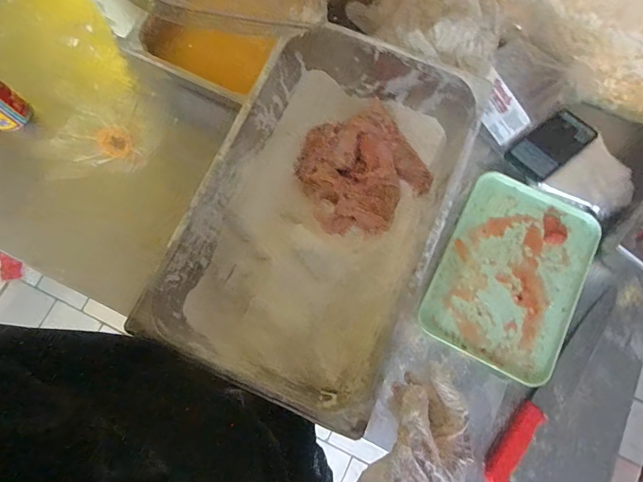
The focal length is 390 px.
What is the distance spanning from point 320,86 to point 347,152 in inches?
6.08

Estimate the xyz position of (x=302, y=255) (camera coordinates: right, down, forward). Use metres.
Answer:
(-0.029, 0.023, 0.586)

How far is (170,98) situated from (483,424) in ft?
2.50

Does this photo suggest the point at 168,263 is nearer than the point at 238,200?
Yes

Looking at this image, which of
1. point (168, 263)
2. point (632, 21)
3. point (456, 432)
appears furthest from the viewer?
point (632, 21)

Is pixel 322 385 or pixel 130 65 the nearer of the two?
pixel 322 385

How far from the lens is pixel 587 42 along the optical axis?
0.61 metres

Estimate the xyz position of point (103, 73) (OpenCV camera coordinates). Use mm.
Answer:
(-414, -318, 732)

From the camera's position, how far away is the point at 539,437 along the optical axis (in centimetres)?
58.0

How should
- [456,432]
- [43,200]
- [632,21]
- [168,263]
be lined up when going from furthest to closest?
[43,200]
[632,21]
[168,263]
[456,432]

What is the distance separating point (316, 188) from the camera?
601mm

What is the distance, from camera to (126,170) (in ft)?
2.26

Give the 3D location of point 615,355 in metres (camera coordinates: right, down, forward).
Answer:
(0.463, 0.180, 0.606)

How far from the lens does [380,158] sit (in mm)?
624

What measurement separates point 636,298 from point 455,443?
0.46 meters

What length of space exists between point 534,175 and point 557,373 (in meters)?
0.32

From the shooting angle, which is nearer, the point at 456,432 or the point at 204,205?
the point at 456,432

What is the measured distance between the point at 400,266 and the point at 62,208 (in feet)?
1.94

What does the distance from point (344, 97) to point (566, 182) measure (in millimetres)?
406

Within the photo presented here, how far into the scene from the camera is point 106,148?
69.8 centimetres

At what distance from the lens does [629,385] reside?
596 millimetres

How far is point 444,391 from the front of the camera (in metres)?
0.42

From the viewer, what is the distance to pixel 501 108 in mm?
644
